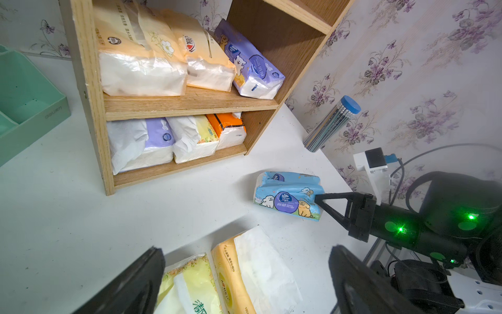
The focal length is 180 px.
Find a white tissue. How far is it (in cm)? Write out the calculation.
Position in the image: (271, 286)
Edge pixels: (243, 282), (285, 264)
Size in pixels = sqrt((285 - 243)**2 + (282 - 264)**2) = 46 px
Actual size ~ 7.5 cm
Distance = focal length * actual size / size in pixels = 180 * 7.5 / 46 = 29.3 cm
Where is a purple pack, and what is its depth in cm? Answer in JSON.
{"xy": [258, 80], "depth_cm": 31.1}
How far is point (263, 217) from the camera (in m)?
0.413
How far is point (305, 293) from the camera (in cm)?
35.5
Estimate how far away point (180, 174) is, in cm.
37.7
